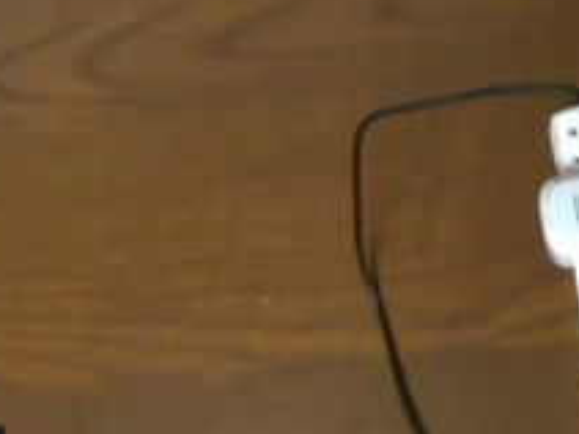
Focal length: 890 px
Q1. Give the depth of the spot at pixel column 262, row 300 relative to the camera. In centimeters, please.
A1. It's roughly 60.8 cm from the lens.

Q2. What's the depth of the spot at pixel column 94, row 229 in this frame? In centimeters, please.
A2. Roughly 66.5 cm from the viewpoint.

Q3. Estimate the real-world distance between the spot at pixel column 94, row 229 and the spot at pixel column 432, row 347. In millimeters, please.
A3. Looks like 260 mm.

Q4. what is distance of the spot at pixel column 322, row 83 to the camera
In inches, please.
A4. It's roughly 25.7 in from the lens.

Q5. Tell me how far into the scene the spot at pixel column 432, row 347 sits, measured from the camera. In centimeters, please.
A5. It's about 56.3 cm away.

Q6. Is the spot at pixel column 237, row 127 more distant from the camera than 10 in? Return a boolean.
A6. True

